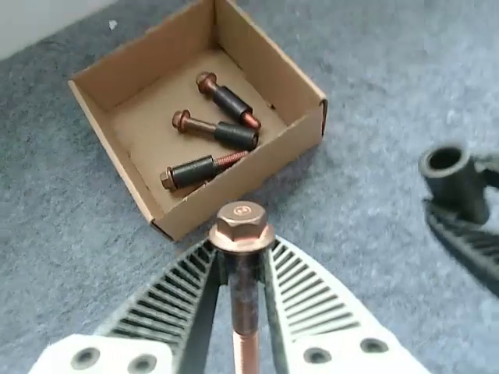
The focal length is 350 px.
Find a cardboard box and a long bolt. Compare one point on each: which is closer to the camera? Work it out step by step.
Cardboard box: at (130, 93), depth ≈ 32.8 cm
Long bolt: at (242, 233), depth ≈ 11.0 cm
Depths: 11.0 < 32.8
Closer to the camera: long bolt
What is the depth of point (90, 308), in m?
0.269
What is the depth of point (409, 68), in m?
0.313
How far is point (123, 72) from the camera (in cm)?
30.8
